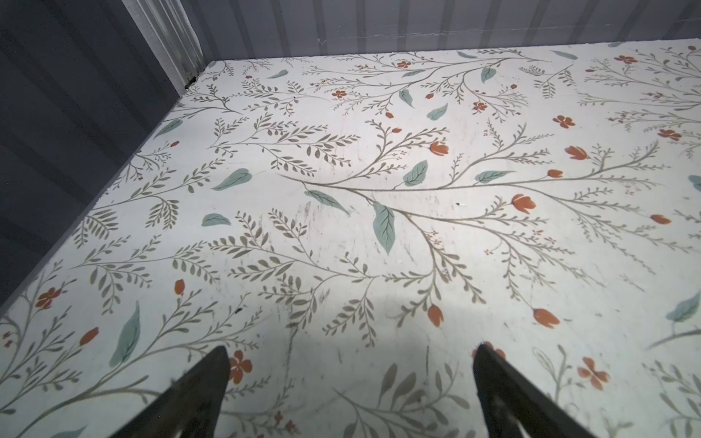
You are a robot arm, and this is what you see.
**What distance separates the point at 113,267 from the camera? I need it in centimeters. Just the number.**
16.6

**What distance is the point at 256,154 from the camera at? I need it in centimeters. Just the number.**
22.3

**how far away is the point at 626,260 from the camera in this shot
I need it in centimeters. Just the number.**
14.5

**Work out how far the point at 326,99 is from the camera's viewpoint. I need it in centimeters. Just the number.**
26.6

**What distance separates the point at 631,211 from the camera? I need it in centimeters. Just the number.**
16.4

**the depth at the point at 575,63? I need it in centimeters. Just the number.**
27.3

